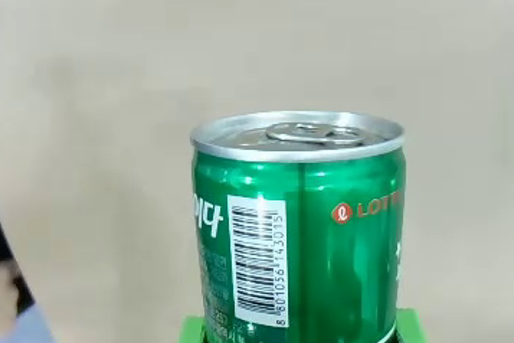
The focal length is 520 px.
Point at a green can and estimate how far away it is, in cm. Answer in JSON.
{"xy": [298, 190], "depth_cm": 10.4}
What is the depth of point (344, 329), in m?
0.115
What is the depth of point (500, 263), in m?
0.361
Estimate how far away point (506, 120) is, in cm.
33.4
